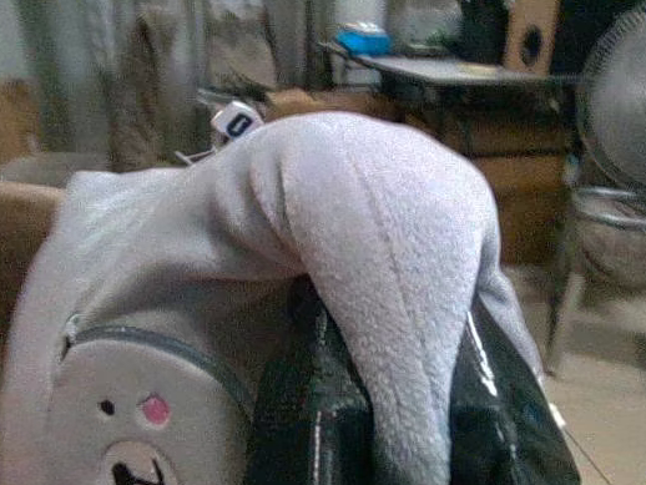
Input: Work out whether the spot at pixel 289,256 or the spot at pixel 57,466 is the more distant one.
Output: the spot at pixel 57,466
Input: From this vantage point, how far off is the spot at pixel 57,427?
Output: about 10.6 centimeters
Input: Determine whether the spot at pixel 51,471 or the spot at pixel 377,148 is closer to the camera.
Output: the spot at pixel 377,148
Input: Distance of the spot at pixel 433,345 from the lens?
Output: about 6.1 centimeters
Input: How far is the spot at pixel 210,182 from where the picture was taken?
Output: about 9.8 centimeters
